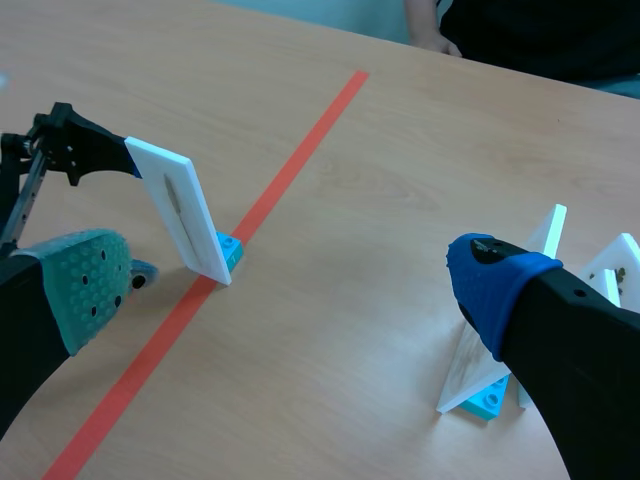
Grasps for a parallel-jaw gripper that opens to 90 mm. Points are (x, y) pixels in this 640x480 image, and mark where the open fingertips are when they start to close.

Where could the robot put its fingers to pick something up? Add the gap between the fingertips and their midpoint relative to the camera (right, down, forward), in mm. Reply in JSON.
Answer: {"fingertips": [[128, 172], [210, 200]], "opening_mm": 70, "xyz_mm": [-110, -36, 271]}

